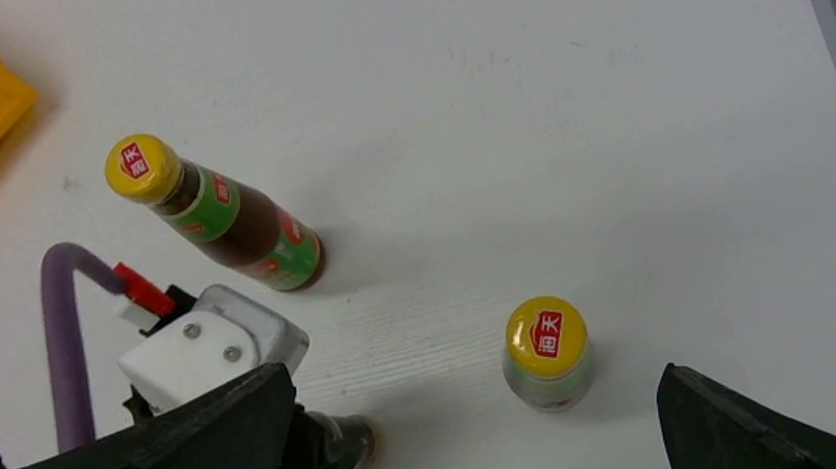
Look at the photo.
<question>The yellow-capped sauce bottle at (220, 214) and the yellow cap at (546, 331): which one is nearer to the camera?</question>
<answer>The yellow cap is in front.</answer>
